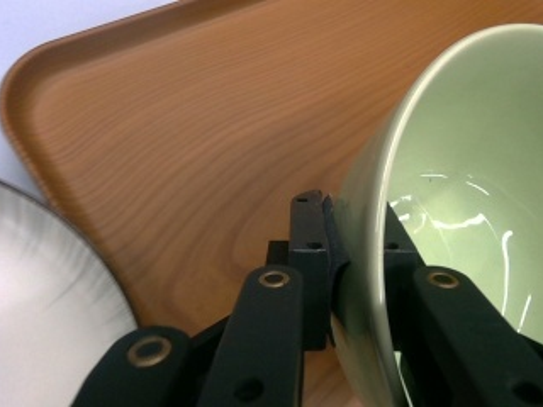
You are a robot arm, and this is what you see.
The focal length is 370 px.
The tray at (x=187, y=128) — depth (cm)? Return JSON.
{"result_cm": 18.0}
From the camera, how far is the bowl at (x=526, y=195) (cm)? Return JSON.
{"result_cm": 16.2}
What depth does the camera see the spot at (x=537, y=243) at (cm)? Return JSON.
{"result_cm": 16.3}
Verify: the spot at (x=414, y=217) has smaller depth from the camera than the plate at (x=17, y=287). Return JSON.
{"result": false}
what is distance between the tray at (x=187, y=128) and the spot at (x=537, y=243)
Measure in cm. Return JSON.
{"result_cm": 17.4}
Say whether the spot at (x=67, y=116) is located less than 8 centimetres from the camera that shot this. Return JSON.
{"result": false}
